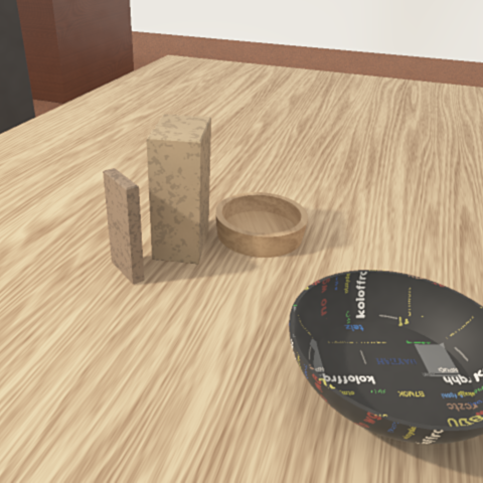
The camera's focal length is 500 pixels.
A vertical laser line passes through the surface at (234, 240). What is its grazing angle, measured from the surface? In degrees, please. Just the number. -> 6
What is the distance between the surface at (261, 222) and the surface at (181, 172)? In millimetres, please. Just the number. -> 88
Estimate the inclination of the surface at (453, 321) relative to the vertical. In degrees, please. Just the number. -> 30
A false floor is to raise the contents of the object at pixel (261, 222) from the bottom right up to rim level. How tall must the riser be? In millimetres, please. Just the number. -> 12
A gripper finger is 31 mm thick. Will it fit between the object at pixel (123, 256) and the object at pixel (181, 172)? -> no
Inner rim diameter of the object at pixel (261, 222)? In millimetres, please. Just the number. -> 51
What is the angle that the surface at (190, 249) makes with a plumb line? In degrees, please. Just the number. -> 0
